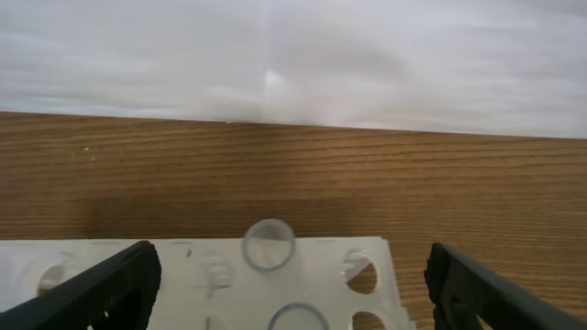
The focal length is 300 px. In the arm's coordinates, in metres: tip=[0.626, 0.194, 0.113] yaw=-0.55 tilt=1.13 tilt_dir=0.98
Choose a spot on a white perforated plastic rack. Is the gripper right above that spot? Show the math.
White perforated plastic rack: at (218, 294)
Going straight down, the gripper lands at: (285, 285)
Error right in the picture ≈ -0.027 m
Error up in the picture ≈ -0.005 m
Picture right, in the arm's axes = (cos(yaw), sin(yaw)) = (cos(-0.55), sin(-0.55)) = (0.853, -0.523)
Picture up, in the arm's axes = (-sin(yaw), cos(yaw)) = (0.523, 0.853)
Move = error right × picture right + error up × picture up = -0.027 × (0.853, -0.523) + (-0.005) × (0.523, 0.853) = (-0.026, 0.010) m
Goal = tip + move = (0.626, 0.194) + (-0.026, 0.010) = (0.600, 0.204) m
Distance to move = √((-0.026)² + 0.010²) = 0.028 m
Lined up (within 0.02 m)? 0.028 ≥ 0.02, so no
